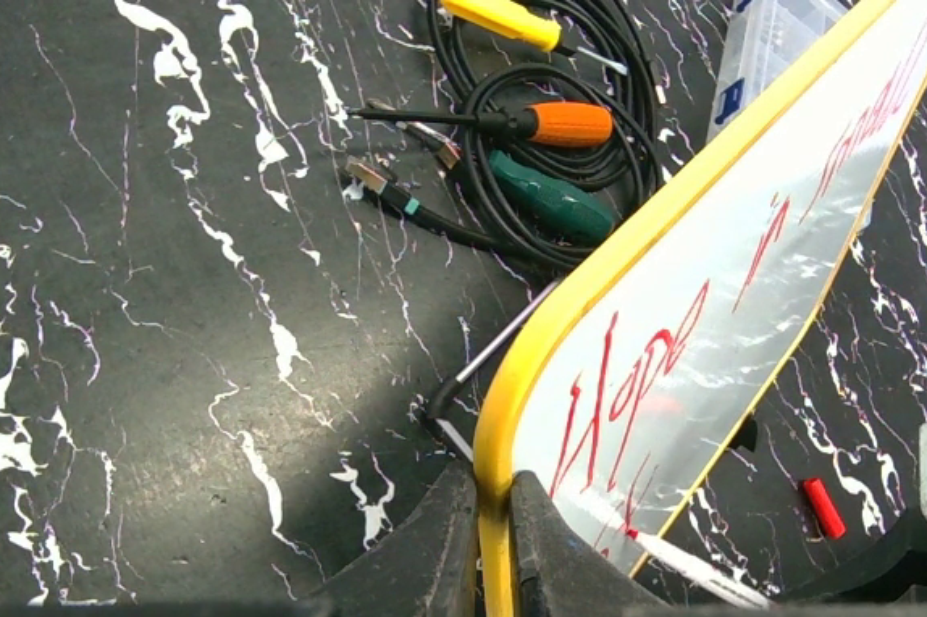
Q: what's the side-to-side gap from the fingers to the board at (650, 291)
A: right: 1.4 inches
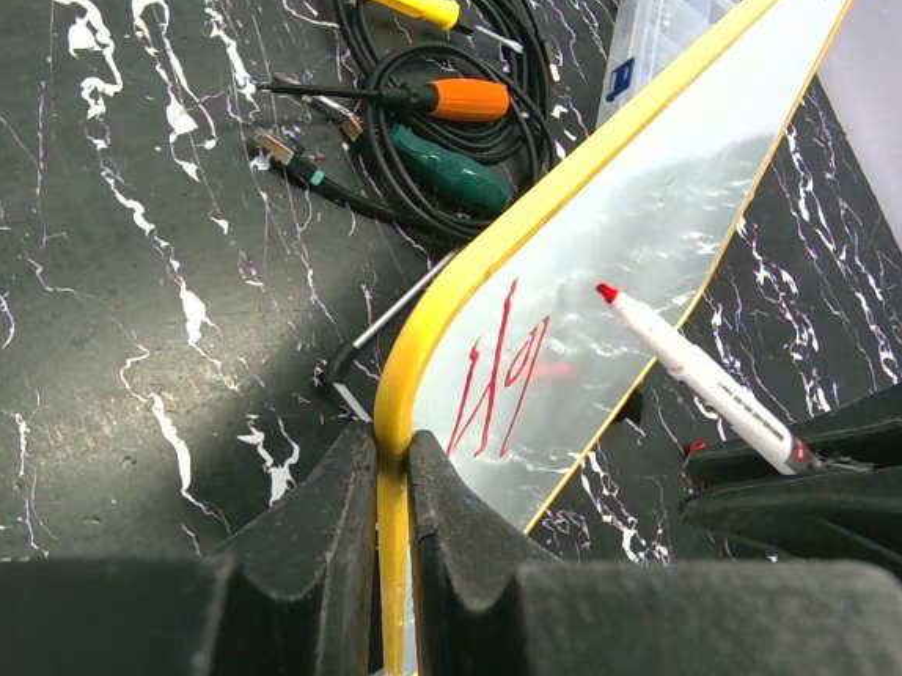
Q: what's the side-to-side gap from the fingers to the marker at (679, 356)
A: right: 2.9 inches
